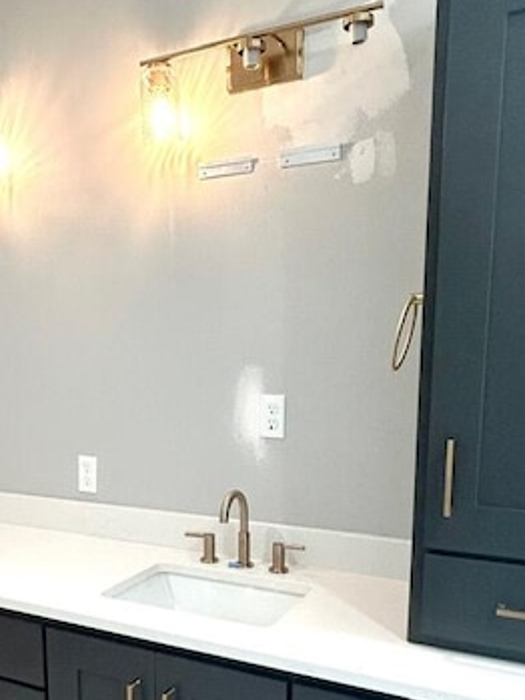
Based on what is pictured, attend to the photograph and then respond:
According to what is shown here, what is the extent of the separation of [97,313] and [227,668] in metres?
1.15

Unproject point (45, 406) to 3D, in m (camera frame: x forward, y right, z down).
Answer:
(2.17, -0.69, 0.19)

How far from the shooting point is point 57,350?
2.15m

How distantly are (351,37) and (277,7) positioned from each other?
27 centimetres

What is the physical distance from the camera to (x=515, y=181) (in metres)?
1.28

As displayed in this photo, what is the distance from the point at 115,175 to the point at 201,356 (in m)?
0.57

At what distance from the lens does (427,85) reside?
5.71 feet

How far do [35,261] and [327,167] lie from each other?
0.93 m

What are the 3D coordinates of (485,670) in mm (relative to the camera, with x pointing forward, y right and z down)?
(1221, 386, 566)

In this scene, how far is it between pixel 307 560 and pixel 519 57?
3.83ft

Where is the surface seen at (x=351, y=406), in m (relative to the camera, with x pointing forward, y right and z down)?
(1.80, 0.21, 0.15)

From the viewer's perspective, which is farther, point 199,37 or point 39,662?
point 199,37

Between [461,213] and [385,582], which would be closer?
[461,213]

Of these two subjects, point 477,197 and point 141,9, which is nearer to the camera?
point 477,197

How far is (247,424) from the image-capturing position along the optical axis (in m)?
1.90

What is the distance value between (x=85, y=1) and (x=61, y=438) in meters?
1.23

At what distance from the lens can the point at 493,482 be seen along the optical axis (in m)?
1.27

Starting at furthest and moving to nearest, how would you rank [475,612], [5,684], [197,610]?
[197,610] → [5,684] → [475,612]

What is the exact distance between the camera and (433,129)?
131cm

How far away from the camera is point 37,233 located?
85.7 inches

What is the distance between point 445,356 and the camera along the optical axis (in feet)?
4.28

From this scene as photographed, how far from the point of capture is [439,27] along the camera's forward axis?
4.38 feet

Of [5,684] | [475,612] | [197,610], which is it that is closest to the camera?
[475,612]
